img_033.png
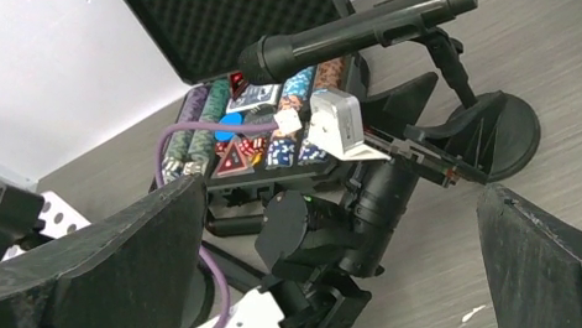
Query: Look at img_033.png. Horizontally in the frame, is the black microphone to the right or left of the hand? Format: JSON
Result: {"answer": "right"}
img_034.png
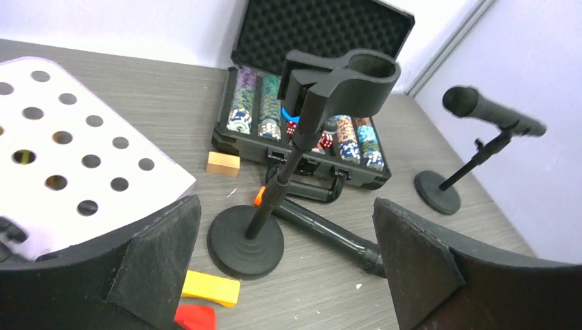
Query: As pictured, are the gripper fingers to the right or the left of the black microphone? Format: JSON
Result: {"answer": "left"}
